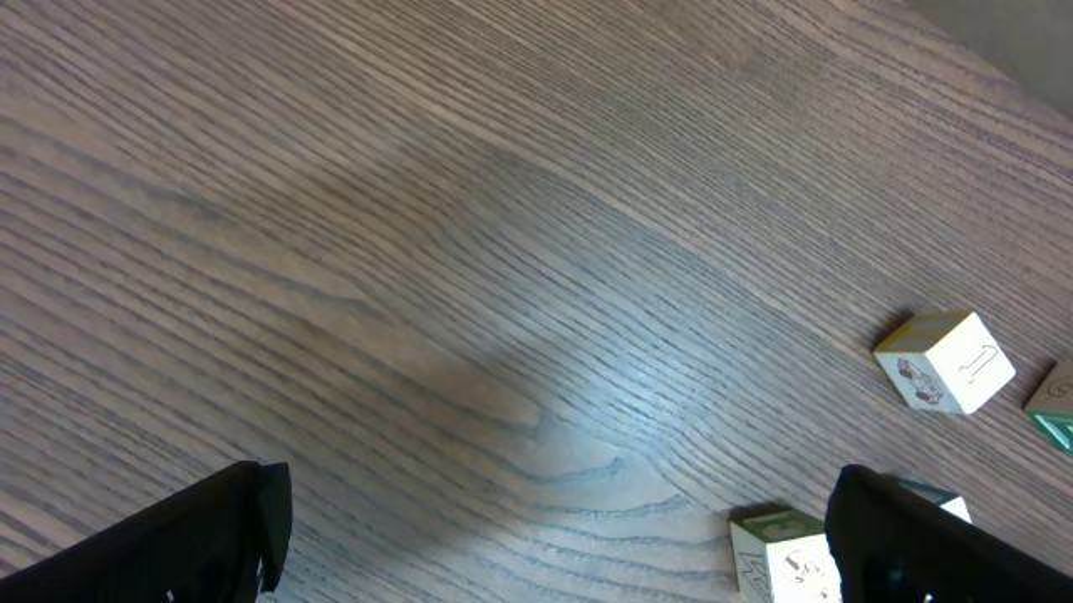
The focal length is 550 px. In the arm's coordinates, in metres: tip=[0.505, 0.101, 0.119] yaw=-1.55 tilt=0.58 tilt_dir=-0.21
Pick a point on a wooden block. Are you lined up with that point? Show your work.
Wooden block: at (788, 570)
Going straight down, the gripper lands at: (490, 421)
Gap right in the image ≈ 0.107 m
Gap up in the image ≈ -0.051 m
Image right, in the arm's axes = (cos(yaw), sin(yaw)) = (cos(-1.55), sin(-1.55)) = (0.021, -1.000)
Image up, in the arm's axes = (-sin(yaw), cos(yaw)) = (1.000, 0.021)
Move = gap right × image right + gap up × image up = 0.107 × (0.021, -1.000) + (-0.051) × (1.000, 0.021) = (-0.049, -0.108) m
Target = tip + move = (0.505, 0.101) + (-0.049, -0.108) = (0.456, -0.007) m
Length of the move = √((-0.049)² + (-0.108)²) = 0.119 m
Lined up (within 0.02 m)? 0.119 ≥ 0.02, so no
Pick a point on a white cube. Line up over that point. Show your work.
White cube: at (948, 367)
Going straight down, the gripper lands at: (490, 421)
Gap right in the image ≈ 0.177 m
Gap up in the image ≈ 0.023 m
Image right, in the arm's axes = (cos(yaw), sin(yaw)) = (cos(-1.55), sin(-1.55)) = (0.021, -1.000)
Image up, in the arm's axes = (-sin(yaw), cos(yaw)) = (1.000, 0.021)
Move = gap right × image right + gap up × image up = 0.177 × (0.021, -1.000) + 0.023 × (1.000, 0.021) = (0.027, -0.177) m
Target = tip + move = (0.505, 0.101) + (0.027, -0.177) = (0.532, -0.076) m
Length of the move = √(0.027² + (-0.177)²) = 0.179 m
Already lined up (within 0.02 m)? 0.179 ≥ 0.02, so no
